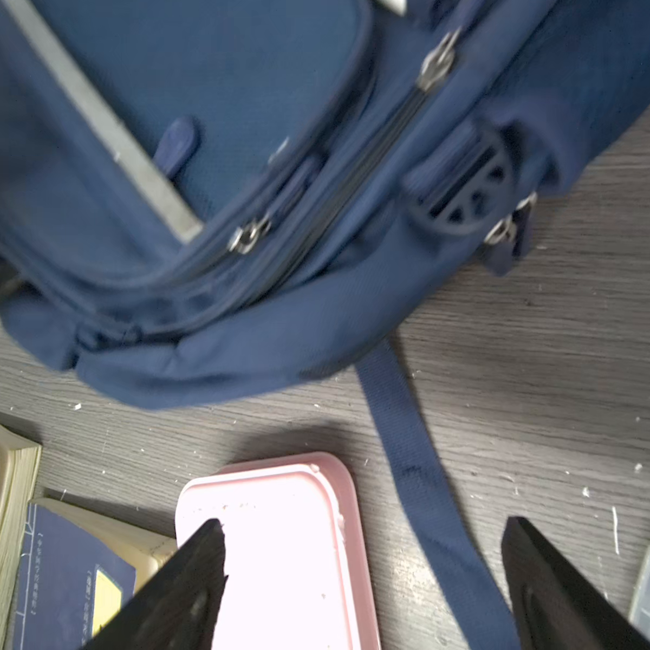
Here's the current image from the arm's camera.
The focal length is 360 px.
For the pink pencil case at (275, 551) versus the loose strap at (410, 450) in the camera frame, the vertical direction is down.
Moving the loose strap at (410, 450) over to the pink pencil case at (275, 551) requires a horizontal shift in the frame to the left.
